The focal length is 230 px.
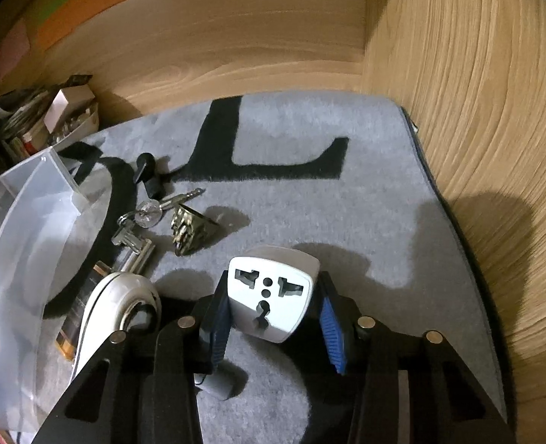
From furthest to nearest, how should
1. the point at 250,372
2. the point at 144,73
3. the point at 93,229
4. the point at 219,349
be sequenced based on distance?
the point at 144,73, the point at 93,229, the point at 250,372, the point at 219,349

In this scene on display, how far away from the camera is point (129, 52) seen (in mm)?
229

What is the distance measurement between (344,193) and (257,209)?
0.066 m

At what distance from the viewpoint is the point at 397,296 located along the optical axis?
0.117 m

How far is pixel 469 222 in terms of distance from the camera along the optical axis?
122mm

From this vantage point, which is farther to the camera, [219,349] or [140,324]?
[140,324]

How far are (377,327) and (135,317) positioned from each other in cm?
11.5

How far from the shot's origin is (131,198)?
18.5cm

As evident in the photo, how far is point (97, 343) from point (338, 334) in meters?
0.112

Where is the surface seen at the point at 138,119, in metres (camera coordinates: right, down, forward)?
(-0.196, -0.149, 0.275)

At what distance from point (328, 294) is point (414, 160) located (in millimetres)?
152

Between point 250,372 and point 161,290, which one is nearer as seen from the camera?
point 250,372

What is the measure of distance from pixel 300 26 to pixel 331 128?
0.562 feet

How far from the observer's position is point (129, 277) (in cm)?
10.5

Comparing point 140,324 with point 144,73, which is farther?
point 144,73

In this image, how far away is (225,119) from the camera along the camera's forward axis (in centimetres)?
24.0

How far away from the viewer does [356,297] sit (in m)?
0.121

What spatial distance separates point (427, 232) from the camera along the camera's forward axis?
137 millimetres

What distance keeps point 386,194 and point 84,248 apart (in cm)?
25.5

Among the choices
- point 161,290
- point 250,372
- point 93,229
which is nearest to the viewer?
point 250,372

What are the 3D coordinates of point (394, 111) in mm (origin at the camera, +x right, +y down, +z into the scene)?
(118, -107, 186)

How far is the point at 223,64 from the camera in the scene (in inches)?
10.79

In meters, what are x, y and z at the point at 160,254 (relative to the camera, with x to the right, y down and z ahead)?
(-0.079, 0.023, 0.150)
